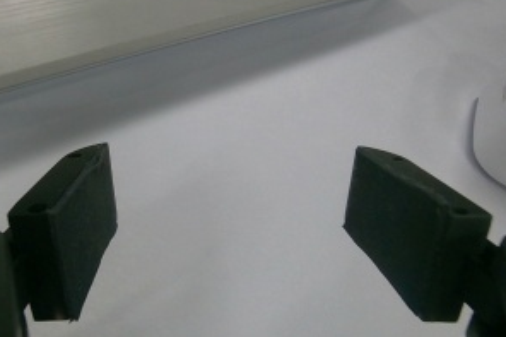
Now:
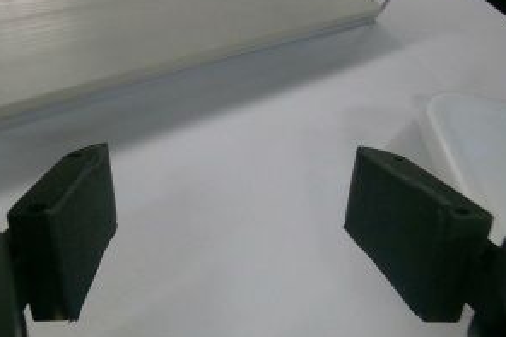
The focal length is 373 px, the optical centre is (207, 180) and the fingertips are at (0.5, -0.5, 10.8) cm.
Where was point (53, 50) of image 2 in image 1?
[43, 20]
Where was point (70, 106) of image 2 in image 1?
[63, 80]
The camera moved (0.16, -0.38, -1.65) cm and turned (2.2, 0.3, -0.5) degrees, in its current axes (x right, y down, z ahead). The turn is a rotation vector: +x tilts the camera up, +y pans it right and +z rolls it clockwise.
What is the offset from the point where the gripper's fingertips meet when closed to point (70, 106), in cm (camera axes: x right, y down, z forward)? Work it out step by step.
Same point in image 1: (63, 80)
Lens distortion: small
Without the rotation = (63, 80) rotated by (-2.2, -0.3, 0.5) degrees = (63, 94)
Parallax in y = 94 - 106 = -12 px
Pixels from centre = 94 - 180 = -86 px
Depth = (focal length · move down - pixels from centre · move ahead) / parallax = (373 · (-0.38) - (-86) · (-1.65)) / (-12) = (-141.74 - 141.9) / (-12) = -283.64 / (-12) = 23.6 cm
Right of the camera = (x - centre x) · depth / focal length = (70 - 207) · 23.6 / 373 = -8.7 cm
Down from the camera = (y - centre y) · depth / focal length = (106 - 180) · 23.6 / 373 = -4.7 cm
From the fingertips = (right, down, depth) - fingertips = (-8.7, -4.7, 23.6) - (0.5, -0.5, 10.8) = (-9.2, -4.2, 12.8) cm
Between the fingers? no
